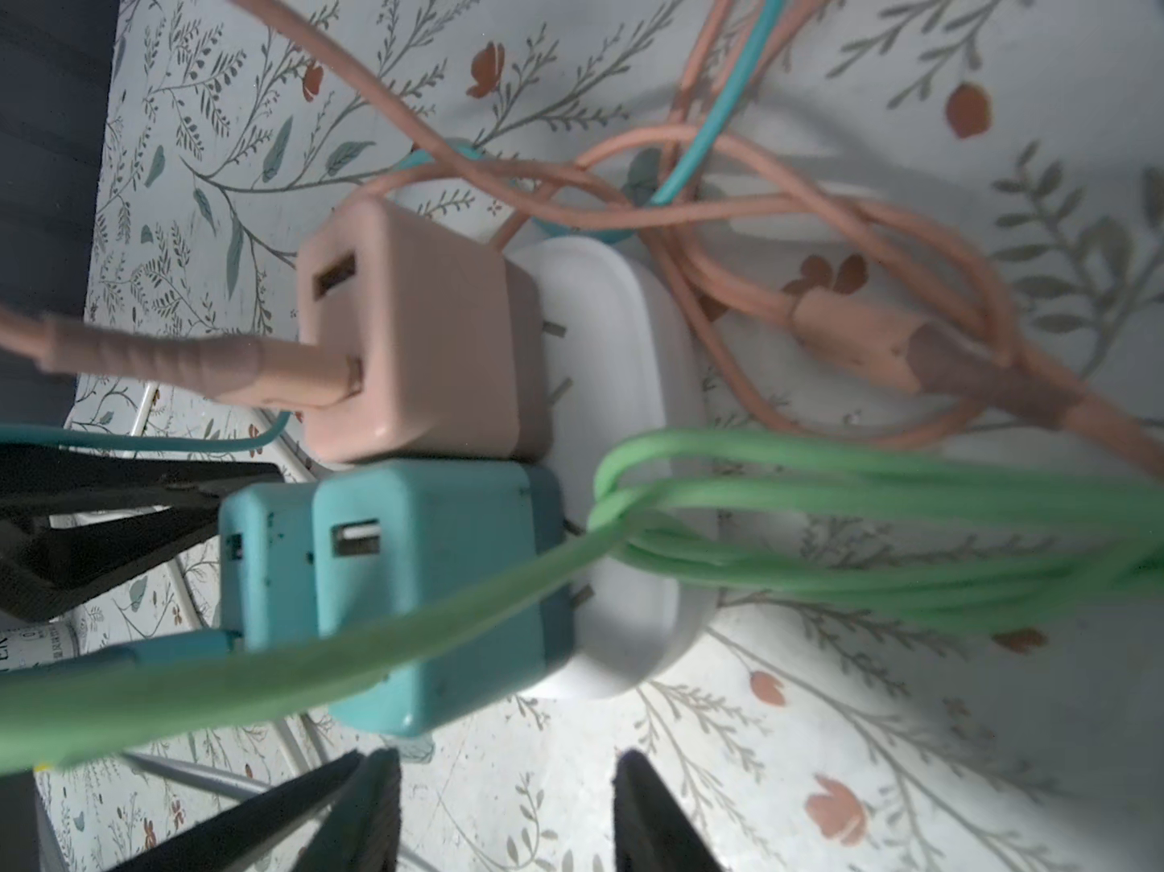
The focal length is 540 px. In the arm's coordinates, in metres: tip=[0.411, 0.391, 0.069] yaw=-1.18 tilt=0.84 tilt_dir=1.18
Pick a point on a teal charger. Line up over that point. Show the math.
Teal charger: pixel (354, 548)
Spot straight below the gripper: (639, 696)
Error right in the image ≈ -0.014 m
Error up in the image ≈ 0.037 m
Image right, in the arm's axes = (cos(yaw), sin(yaw)) = (cos(-1.18), sin(-1.18)) = (0.381, -0.925)
Image up, in the arm's axes = (-sin(yaw), cos(yaw)) = (0.925, 0.381)
Move = error right · image right + error up · image up = -0.014 · (0.381, -0.925) + 0.037 · (0.925, 0.381) = (0.029, 0.027) m
Goal = tip + move = (0.411, 0.391) + (0.029, 0.027) = (0.440, 0.418) m
Length of the move = √(0.029² + 0.027²) = 0.040 m
Lined up before the move (within 0.02 m)? 0.040 ≥ 0.02, so no
